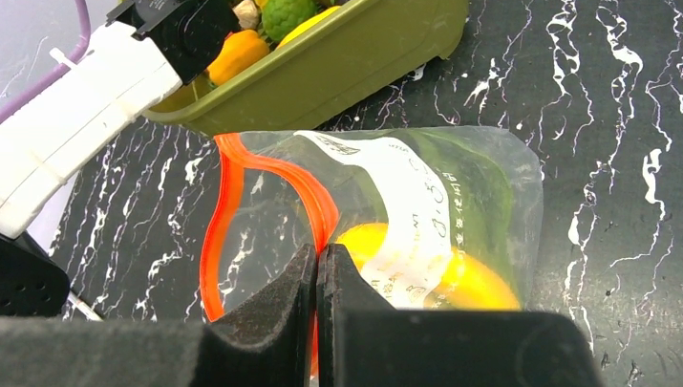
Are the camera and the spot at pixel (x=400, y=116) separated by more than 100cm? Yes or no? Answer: no
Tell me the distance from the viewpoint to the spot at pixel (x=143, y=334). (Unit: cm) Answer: 3.3cm
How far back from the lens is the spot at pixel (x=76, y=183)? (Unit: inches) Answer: 27.8in
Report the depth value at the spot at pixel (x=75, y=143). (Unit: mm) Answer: 316mm
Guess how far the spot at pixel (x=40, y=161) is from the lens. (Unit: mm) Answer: 302mm
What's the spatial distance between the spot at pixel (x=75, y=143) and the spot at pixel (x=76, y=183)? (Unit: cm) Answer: 46.6cm
